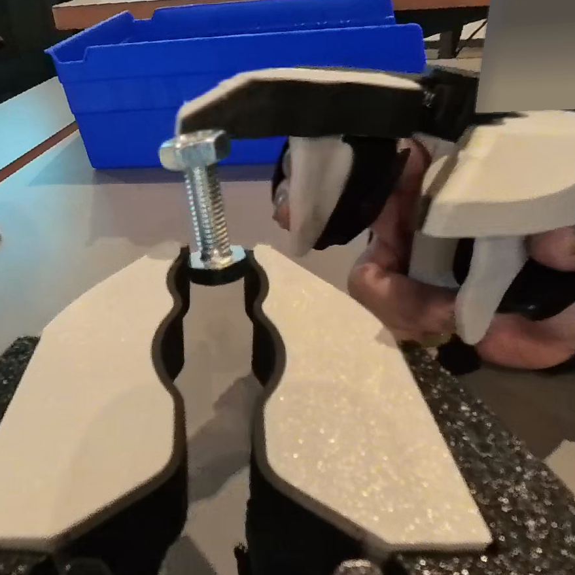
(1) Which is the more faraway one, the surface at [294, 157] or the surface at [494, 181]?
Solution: surface at [294, 157]
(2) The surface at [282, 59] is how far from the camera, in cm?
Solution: 39.1
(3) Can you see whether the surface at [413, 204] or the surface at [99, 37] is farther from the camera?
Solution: surface at [99, 37]
